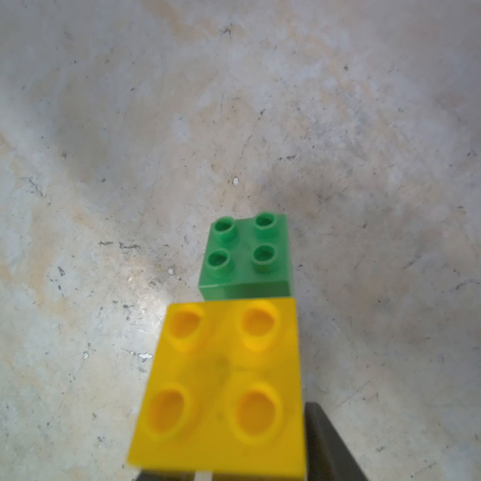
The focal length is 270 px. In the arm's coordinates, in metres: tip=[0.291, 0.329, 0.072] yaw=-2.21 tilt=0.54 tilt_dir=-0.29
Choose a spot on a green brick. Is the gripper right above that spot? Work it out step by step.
Green brick: at (230, 266)
Spot straight below the gripper: (276, 357)
Gap right in the picture ≈ -0.007 m
Gap up in the picture ≈ 0.047 m
Picture right, in the arm's axes = (cos(yaw), sin(yaw)) = (cos(-2.21), sin(-2.21)) = (-0.597, -0.803)
Picture up, in the arm's axes = (-sin(yaw), cos(yaw)) = (0.803, -0.597)
Move = gap right × picture right + gap up × picture up = -0.007 × (-0.597, -0.803) + 0.047 × (0.803, -0.597) = (0.042, -0.022) m
Target = tip + move = (0.291, 0.329) + (0.042, -0.022) = (0.333, 0.307) m
Distance to move = √(0.042² + (-0.022)²) = 0.047 m
Lined up (within 0.02 m)? 0.047 ≥ 0.02, so no
